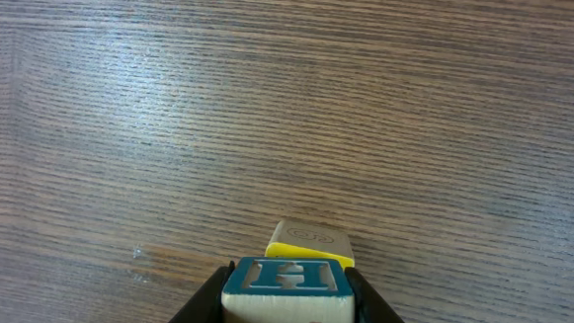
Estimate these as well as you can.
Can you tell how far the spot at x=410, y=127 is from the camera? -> 5.1 inches.
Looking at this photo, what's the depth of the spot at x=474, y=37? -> 5.0 inches.
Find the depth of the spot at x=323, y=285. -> 3.2 inches.
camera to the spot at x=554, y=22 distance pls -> 4.8 inches.
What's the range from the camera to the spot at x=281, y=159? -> 5.4 inches.
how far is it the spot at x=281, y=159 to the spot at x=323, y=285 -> 2.6 inches.
